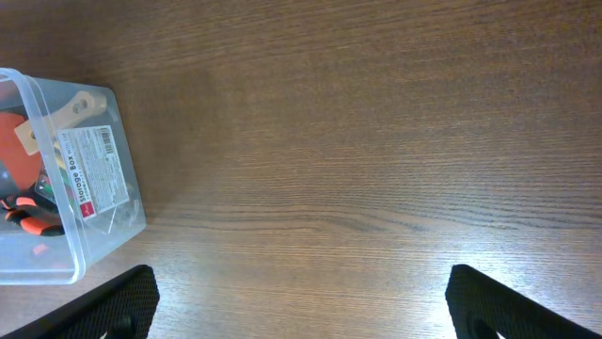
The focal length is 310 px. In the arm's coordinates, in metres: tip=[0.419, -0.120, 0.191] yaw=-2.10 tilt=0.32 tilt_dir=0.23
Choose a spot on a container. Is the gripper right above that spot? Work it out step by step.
Container: pixel (70, 133)
Where the gripper would land: (346, 164)
Error right in the picture ≈ -0.235 m
Error up in the picture ≈ 0.029 m
Picture right, in the arm's axes = (cos(yaw), sin(yaw)) = (cos(-2.10), sin(-2.10)) = (-0.505, -0.863)
Picture up, in the arm's axes = (-sin(yaw), cos(yaw)) = (0.863, -0.505)
Move = error right × picture right + error up × picture up = -0.235 × (-0.505, -0.863) + 0.029 × (0.863, -0.505) = (0.144, 0.188) m
New position = tip + move = (0.419, -0.120) + (0.144, 0.188) = (0.563, 0.068) m
Distance to move = √(0.144² + 0.188²) = 0.237 m
Lined up (within 0.02 m)? 0.237 ≥ 0.02, so no
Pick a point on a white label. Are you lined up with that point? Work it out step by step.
White label: pixel (88, 149)
Where the gripper would land: (346, 164)
Error right in the picture ≈ -0.233 m
Error up in the picture ≈ 0.013 m
Picture right, in the arm's axes = (cos(yaw), sin(yaw)) = (cos(-2.10), sin(-2.10)) = (-0.505, -0.863)
Picture up, in the arm's axes = (-sin(yaw), cos(yaw)) = (0.863, -0.505)
Move = error right × picture right + error up × picture up = -0.233 × (-0.505, -0.863) + 0.013 × (0.863, -0.505) = (0.129, 0.195) m
New position = tip + move = (0.419, -0.120) + (0.129, 0.195) = (0.548, 0.075) m
Distance to move = √(0.129² + 0.195²) = 0.234 m
Lined up (within 0.02 m)? 0.234 ≥ 0.02, so no
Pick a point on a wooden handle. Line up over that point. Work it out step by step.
Wooden handle: pixel (87, 104)
Where the gripper would land: (346, 164)
Error right in the picture ≈ -0.245 m
Error up in the picture ≈ 0.054 m
Picture right, in the arm's axes = (cos(yaw), sin(yaw)) = (cos(-2.10), sin(-2.10)) = (-0.505, -0.863)
Picture up, in the arm's axes = (-sin(yaw), cos(yaw)) = (0.863, -0.505)
Move = error right × picture right + error up × picture up = -0.245 × (-0.505, -0.863) + 0.054 × (0.863, -0.505) = (0.170, 0.184) m
New position = tip + move = (0.419, -0.120) + (0.170, 0.184) = (0.589, 0.064) m
Distance to move = √(0.170² + 0.184²) = 0.251 m
Lined up before moving (within 0.02 m)? 0.251 ≥ 0.02, so no
